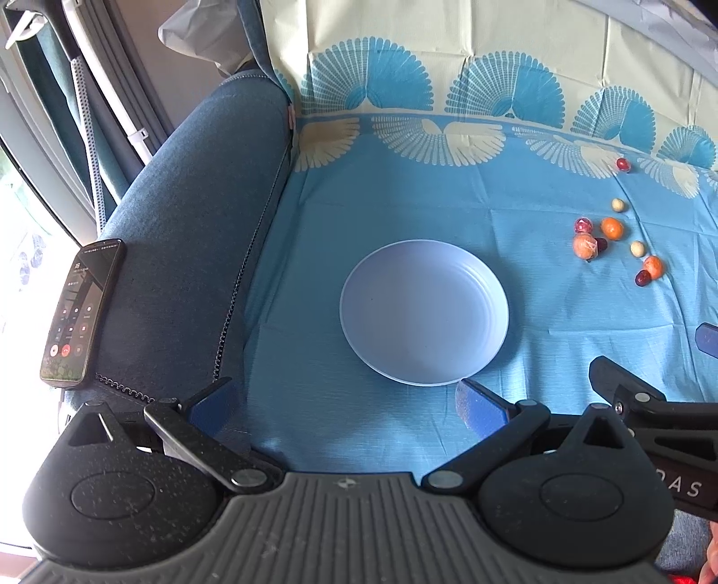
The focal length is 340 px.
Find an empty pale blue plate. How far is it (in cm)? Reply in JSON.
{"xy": [424, 314], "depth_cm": 38.0}
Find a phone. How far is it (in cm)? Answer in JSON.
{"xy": [80, 314], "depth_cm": 23.6}
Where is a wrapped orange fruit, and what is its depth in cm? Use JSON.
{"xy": [584, 246], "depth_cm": 37.8}
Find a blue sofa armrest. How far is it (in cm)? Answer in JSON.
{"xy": [188, 234], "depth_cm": 33.0}
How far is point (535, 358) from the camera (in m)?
0.333
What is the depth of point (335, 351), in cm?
36.6
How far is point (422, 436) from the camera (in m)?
0.312
